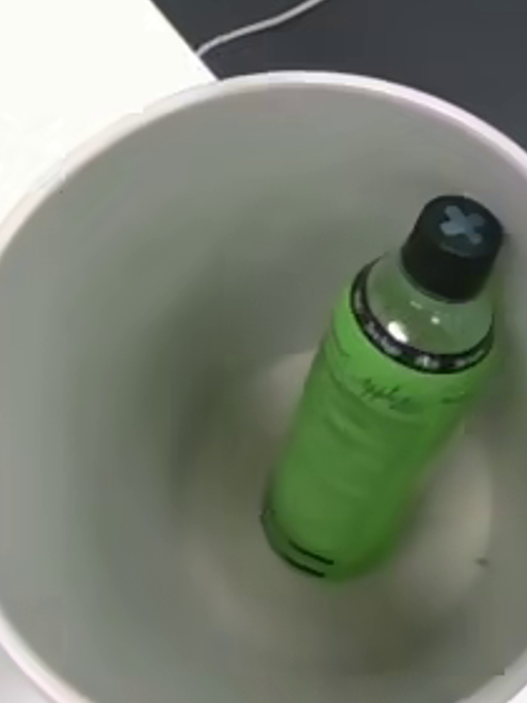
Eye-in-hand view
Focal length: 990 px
Pixel (252, 611) lies at roughly 473 mm from the camera.
Pixel (289, 11) lies at roughly 1465 mm from the camera.
Pixel (277, 689) lies at roughly 373 mm from the camera.
Pixel (156, 691) lies at roughly 314 mm from the camera.
Pixel (207, 649) lies at roughly 401 mm from the camera.
Pixel (317, 659) lies at roughly 455 mm from the camera.
The depth at pixel (445, 310) is 326 mm.
distance from pixel (277, 689) to pixel (252, 611) is roughly 100 mm
